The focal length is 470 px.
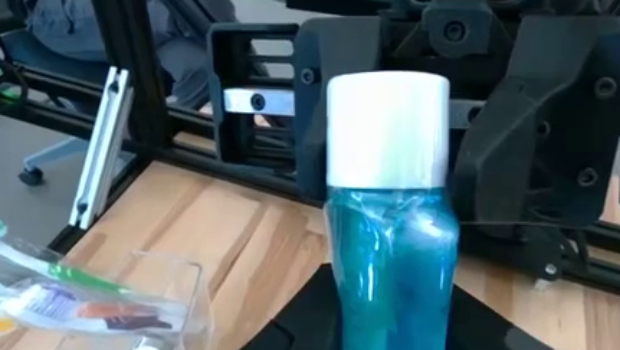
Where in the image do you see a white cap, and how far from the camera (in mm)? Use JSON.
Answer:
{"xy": [387, 127], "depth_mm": 85}

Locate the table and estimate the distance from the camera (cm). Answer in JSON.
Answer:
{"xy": [269, 254], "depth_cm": 43.2}

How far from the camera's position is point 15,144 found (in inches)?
71.88

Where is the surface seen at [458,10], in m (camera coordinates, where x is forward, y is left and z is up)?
(0.139, -0.044, 0.048)

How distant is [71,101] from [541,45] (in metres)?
0.576

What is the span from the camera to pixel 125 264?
0.418m

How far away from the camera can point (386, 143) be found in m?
0.085

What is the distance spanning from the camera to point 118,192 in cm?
48.1

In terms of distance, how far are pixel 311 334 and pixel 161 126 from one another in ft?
1.511

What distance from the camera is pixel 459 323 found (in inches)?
2.88

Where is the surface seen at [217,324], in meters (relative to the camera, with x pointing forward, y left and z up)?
(0.376, 0.075, -0.122)

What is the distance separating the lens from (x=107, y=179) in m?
0.460

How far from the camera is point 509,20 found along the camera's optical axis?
144mm

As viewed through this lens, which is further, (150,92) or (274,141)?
(150,92)

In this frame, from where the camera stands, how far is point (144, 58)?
0.443 m

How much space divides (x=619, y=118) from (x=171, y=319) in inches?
11.07

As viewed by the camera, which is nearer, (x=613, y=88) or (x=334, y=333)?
(x=334, y=333)

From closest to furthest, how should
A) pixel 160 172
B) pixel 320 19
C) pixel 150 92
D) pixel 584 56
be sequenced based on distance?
pixel 584 56, pixel 320 19, pixel 150 92, pixel 160 172
